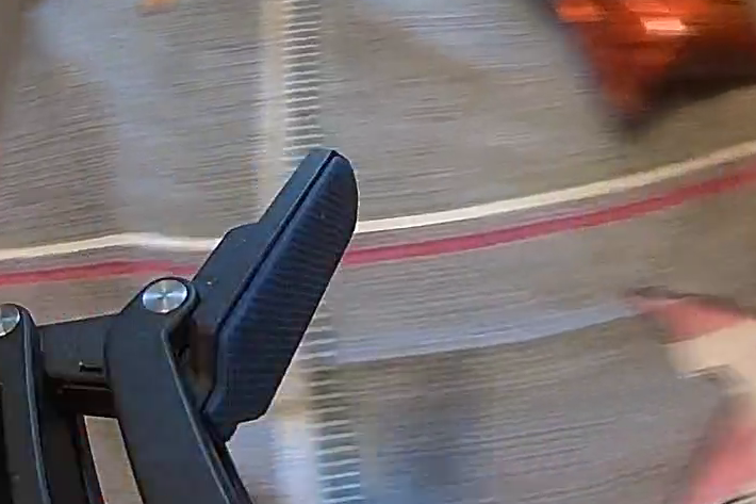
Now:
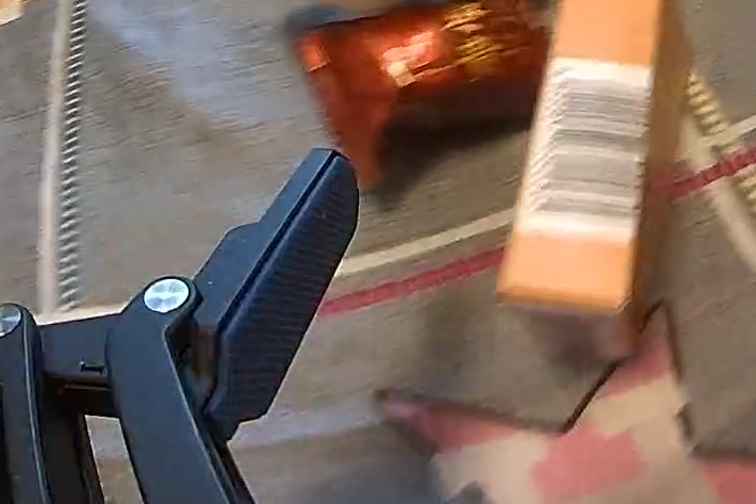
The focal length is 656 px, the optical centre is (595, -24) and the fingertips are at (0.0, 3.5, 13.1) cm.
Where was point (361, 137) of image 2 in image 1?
[628, 81]
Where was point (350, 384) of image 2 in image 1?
[610, 283]
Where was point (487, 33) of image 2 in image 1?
[725, 5]
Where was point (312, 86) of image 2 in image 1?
[571, 39]
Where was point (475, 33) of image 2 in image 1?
[718, 3]
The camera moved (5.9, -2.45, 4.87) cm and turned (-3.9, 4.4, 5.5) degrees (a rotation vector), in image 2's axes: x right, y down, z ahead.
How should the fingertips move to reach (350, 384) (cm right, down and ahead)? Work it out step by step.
In image 1: (610, 283)
Lens distortion: too large to triangulate
Depth ≈ 13.1 cm
Right of the camera ≈ -6.0 cm
Down from the camera ≈ 10.1 cm
From the fingertips = (right, down, depth) − fingertips = (-6.0, 10.1, 13.1) − (0.0, 3.5, 13.1) = (-6.0, 6.6, 0.0) cm
Would closing now pinch that exact spot? no
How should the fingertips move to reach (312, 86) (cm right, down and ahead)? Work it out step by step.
In image 1: (571, 39)
Lens distortion: too large to triangulate
Depth ≈ 17.3 cm
Right of the camera ≈ -8.1 cm
Down from the camera ≈ 3.2 cm
From the fingertips = (right, down, depth) − fingertips = (-8.1, 3.2, 17.3) − (0.0, 3.5, 13.1) = (-8.1, -0.3, 4.2) cm
Would closing now pinch that exact spot? no
